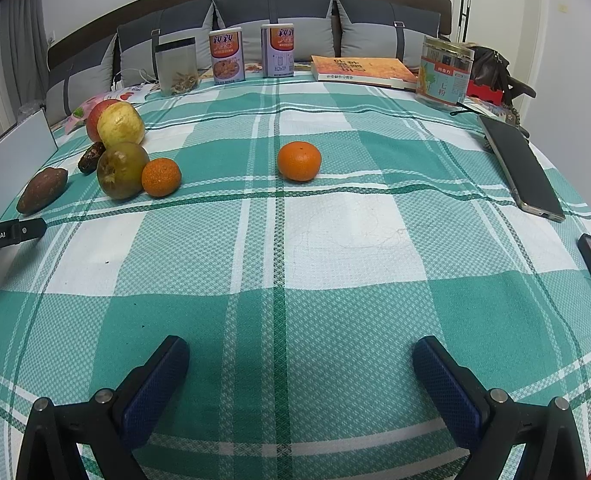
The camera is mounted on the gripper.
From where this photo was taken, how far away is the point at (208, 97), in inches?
15.0 inches
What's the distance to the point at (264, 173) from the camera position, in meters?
0.202 meters
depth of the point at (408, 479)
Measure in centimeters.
6.4 centimeters
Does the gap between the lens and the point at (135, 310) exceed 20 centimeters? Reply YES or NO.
NO
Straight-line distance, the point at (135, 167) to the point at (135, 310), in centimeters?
11.6 centimeters
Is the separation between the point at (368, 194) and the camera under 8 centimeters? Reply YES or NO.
NO
